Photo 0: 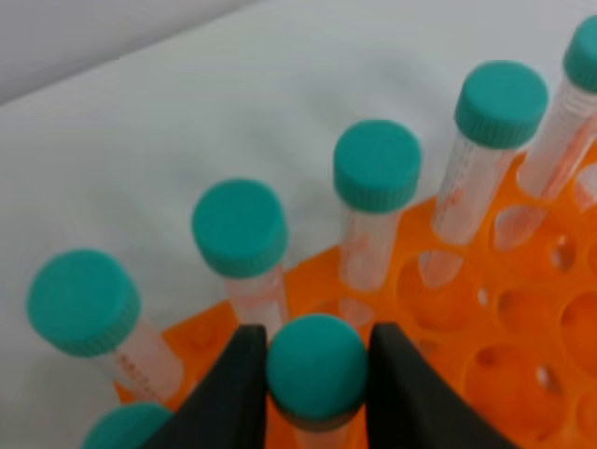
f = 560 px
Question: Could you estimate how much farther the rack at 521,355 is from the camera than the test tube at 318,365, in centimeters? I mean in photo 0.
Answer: around 7.0 centimeters

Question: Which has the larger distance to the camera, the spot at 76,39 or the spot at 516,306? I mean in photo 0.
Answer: the spot at 76,39

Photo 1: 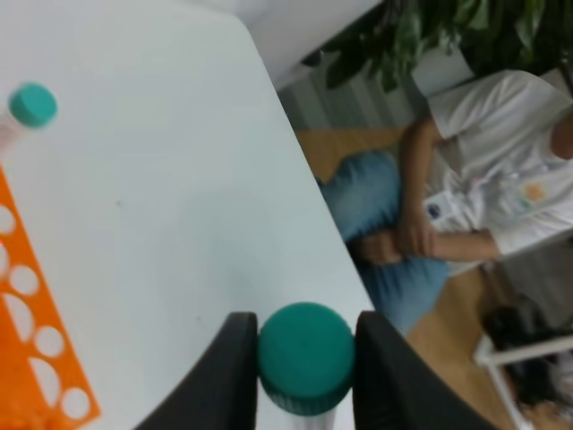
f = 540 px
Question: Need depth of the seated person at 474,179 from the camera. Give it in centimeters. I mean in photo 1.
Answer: around 122.0 centimeters

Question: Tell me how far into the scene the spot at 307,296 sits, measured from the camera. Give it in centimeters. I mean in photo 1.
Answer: around 58.3 centimeters

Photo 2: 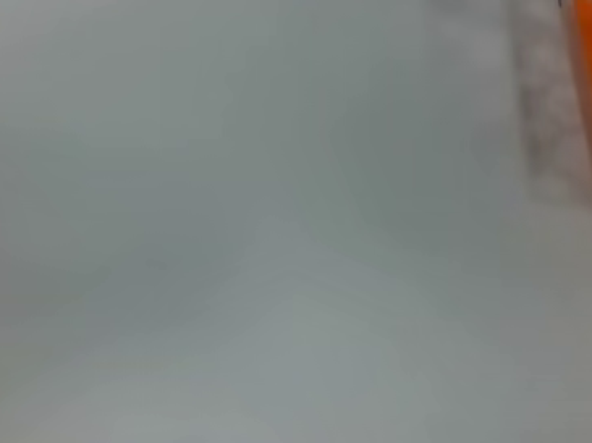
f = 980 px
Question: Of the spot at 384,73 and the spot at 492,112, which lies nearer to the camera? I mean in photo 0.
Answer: the spot at 492,112

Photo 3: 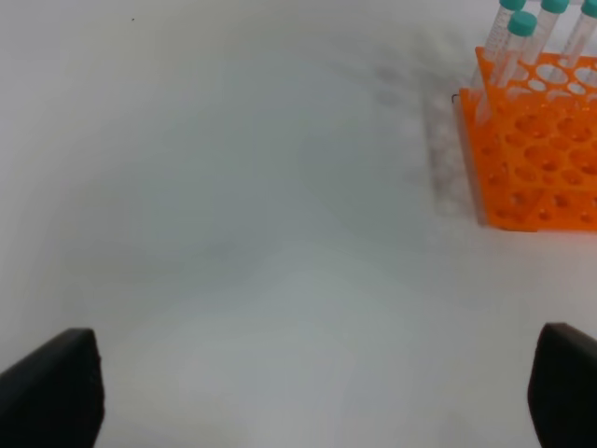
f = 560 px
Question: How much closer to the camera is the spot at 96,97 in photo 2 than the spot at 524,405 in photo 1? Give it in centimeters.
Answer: 197.6 centimeters

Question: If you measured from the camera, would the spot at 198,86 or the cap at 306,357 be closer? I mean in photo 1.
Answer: the cap at 306,357

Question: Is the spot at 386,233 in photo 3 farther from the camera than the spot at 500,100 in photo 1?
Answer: no

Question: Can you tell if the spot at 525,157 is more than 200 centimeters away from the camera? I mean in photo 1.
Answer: no

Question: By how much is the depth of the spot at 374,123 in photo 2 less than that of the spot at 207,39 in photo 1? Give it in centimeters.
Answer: 11.2 centimeters

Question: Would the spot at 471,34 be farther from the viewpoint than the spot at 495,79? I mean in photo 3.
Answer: yes

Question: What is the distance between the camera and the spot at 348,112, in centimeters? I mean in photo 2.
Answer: around 50.4 centimeters

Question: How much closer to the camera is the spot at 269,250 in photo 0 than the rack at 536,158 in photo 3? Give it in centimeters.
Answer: 33.4 centimeters

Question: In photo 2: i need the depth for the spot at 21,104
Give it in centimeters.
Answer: around 48.4 centimeters

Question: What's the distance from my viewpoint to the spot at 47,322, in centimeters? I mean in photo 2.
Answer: around 41.2 centimeters

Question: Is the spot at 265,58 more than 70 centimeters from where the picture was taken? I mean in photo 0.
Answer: no

